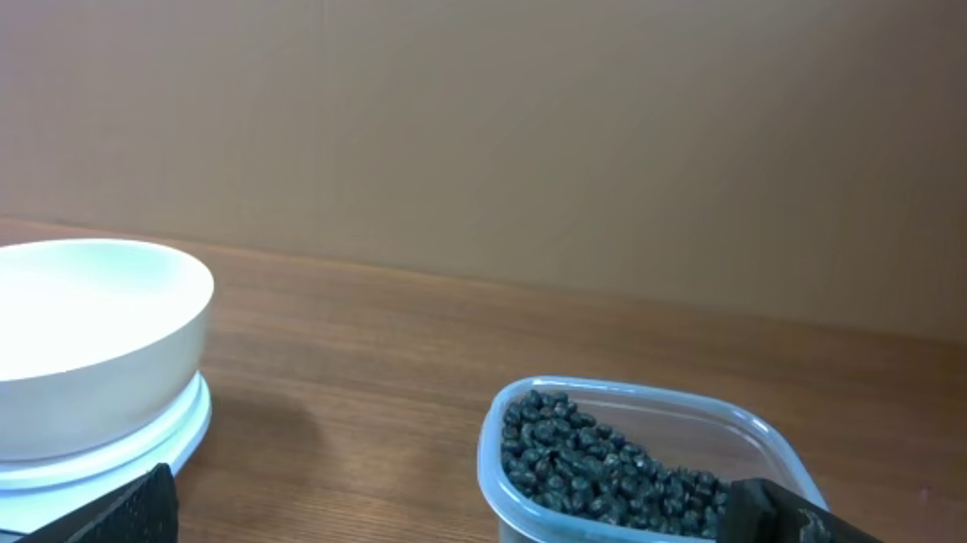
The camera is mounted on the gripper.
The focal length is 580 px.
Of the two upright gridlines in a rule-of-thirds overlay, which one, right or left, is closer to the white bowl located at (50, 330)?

left

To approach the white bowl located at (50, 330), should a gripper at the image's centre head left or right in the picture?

left

